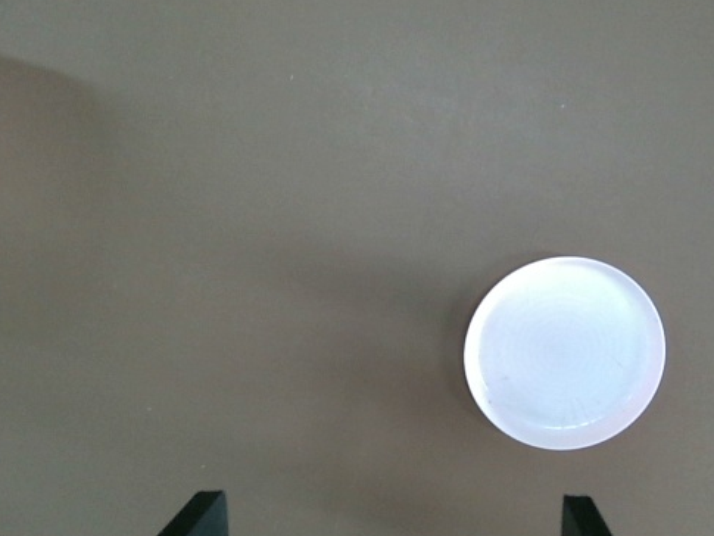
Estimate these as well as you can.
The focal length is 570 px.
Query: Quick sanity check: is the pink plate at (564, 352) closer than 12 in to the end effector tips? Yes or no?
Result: No
